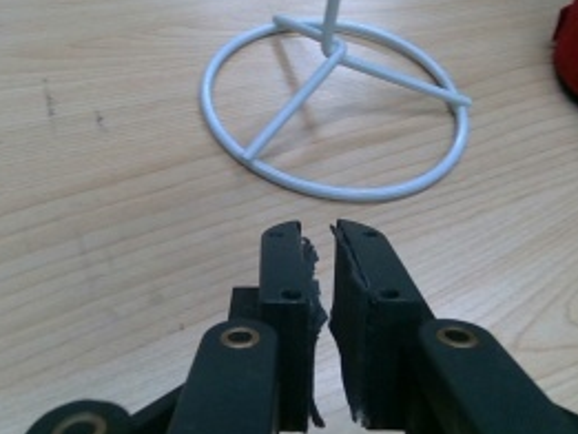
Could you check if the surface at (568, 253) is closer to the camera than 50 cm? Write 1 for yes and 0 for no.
1
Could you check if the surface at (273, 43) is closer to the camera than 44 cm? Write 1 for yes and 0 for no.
1
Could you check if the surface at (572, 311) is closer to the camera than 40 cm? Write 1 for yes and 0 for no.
1
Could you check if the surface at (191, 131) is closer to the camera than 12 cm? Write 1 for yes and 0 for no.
0
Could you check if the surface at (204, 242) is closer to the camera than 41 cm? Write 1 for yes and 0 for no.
1
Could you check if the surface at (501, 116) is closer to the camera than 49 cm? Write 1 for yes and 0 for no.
1
